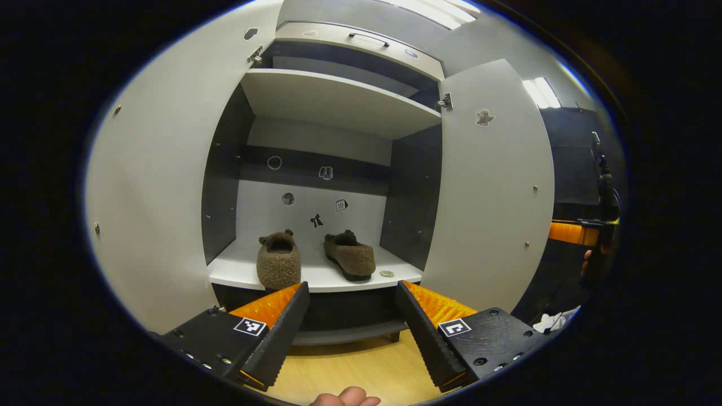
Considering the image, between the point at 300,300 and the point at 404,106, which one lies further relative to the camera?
the point at 404,106

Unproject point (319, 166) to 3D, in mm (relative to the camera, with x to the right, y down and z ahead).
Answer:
(-130, -144, 561)

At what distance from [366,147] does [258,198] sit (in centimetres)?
41.5

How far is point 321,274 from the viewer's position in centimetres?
40.9

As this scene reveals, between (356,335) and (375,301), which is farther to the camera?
(375,301)

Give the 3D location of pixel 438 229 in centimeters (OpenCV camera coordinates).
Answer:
(20.3, 7.1, 43.1)

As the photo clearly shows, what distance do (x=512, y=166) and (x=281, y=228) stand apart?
2.093 ft

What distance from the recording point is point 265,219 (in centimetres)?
50.9

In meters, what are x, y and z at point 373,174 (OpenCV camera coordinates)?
(0.050, -0.127, 0.635)

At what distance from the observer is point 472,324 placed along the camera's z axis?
60mm

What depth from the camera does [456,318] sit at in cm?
7.8

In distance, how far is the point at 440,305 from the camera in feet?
0.314

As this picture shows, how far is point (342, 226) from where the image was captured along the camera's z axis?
607mm

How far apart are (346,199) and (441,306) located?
1.734ft

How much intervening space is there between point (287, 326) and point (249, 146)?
0.571 metres

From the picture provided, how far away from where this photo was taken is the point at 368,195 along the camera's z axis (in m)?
0.633

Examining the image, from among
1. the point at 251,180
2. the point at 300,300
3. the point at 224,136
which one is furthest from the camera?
the point at 251,180

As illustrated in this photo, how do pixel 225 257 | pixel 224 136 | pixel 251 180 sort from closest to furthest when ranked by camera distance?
1. pixel 224 136
2. pixel 225 257
3. pixel 251 180

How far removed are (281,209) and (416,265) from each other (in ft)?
1.501

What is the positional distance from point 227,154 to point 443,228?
0.565 meters

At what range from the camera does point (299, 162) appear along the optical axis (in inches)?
21.08

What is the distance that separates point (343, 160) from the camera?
58.9 cm

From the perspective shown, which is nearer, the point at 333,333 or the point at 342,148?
the point at 333,333
